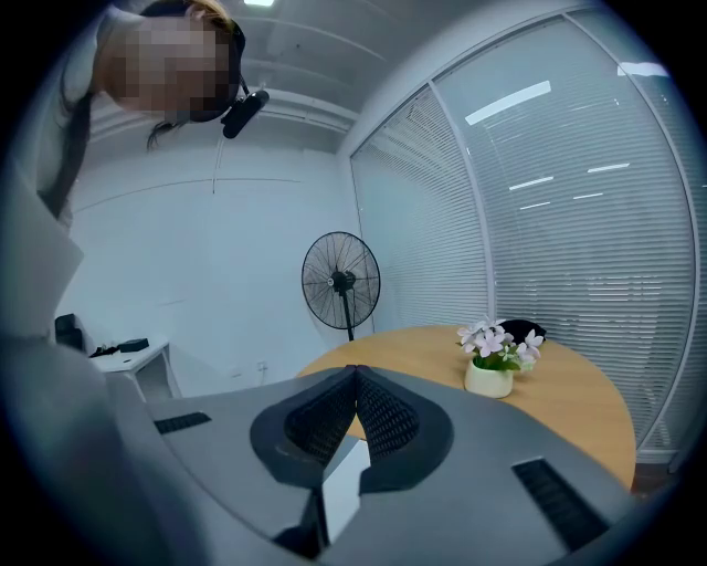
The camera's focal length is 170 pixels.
Question: Let me know whether the point at (219, 215) is farther from the camera than 0.56 meters.
Answer: yes

Question: Tell me the distance between the camera and the point at (273, 244). A rough figure will do.
Answer: 1.43 meters

Question: From the camera, how far is the point at (418, 313)? A rough figure will do.
Answer: 1.17 meters

Question: For this image, is the camera closer to the point at (320, 144) or not, when compared with the point at (463, 173)?
Answer: no

Question: please estimate depth for the point at (493, 281)
A rough figure will do.
Answer: 0.71 meters

Question: How far do you reckon the point at (219, 215) is from the point at (493, 281)? A rough figure will do.
Answer: 2.09 meters

